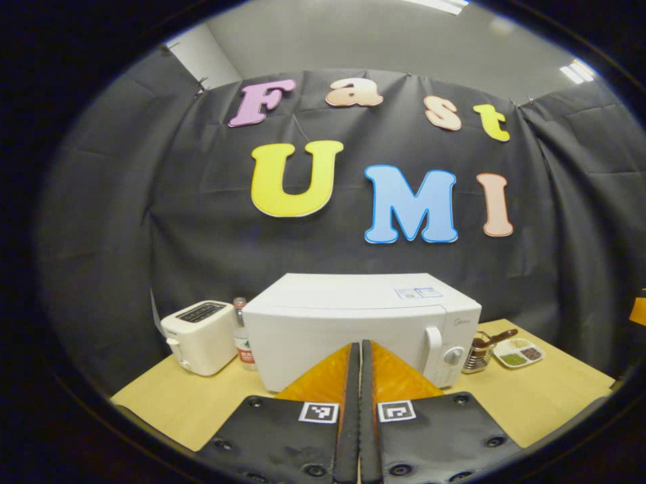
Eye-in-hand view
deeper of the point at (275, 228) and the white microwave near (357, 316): the point at (275, 228)
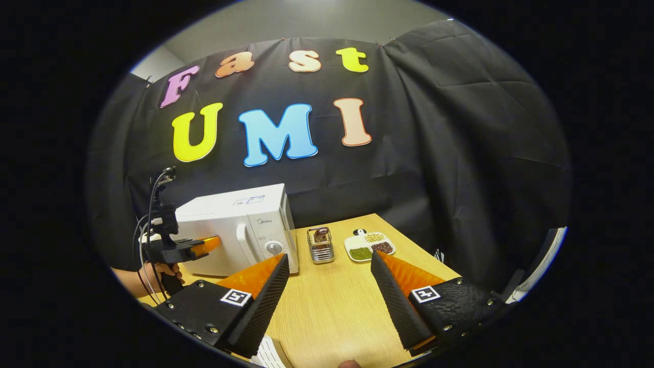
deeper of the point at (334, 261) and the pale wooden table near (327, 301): the point at (334, 261)
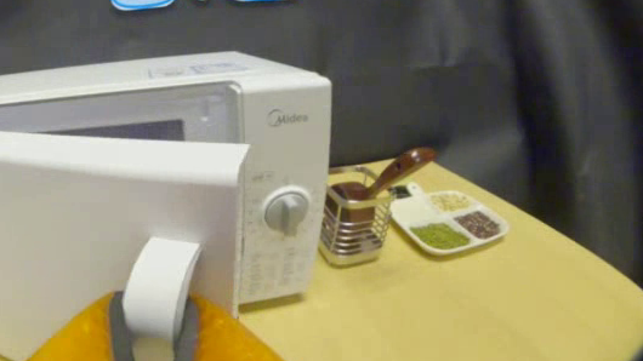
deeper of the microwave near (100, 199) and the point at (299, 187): the point at (299, 187)
